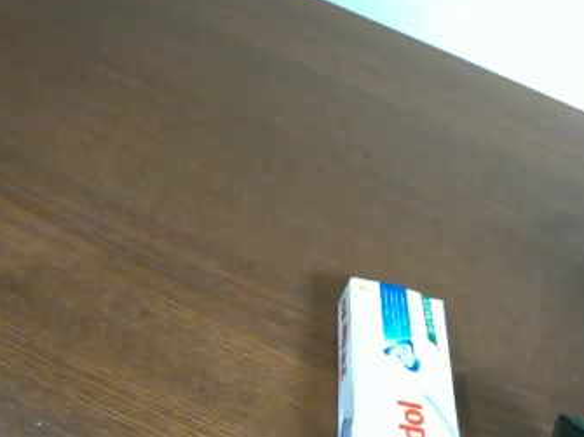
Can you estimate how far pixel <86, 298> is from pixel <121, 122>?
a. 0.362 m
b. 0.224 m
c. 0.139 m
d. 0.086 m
c. 0.139 m
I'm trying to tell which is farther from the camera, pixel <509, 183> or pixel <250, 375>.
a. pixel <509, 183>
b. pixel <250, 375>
a. pixel <509, 183>
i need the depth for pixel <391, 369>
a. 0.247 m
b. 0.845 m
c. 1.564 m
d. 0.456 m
a. 0.247 m
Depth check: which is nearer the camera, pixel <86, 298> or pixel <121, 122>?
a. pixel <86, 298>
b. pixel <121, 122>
a. pixel <86, 298>
